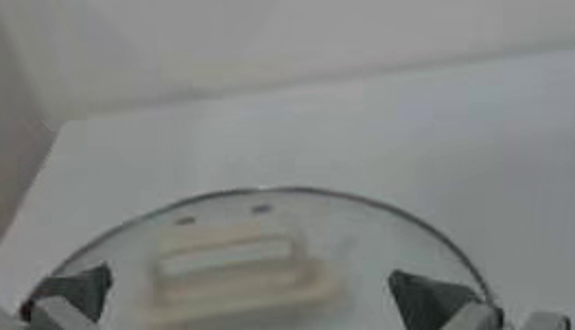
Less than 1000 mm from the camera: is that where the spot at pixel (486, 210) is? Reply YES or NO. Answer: YES
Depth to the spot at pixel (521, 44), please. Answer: Looks like 691 mm.
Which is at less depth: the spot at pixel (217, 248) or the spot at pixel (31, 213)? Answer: The spot at pixel (217, 248) is in front.
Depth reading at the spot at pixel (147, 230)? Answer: The depth is 503 mm.
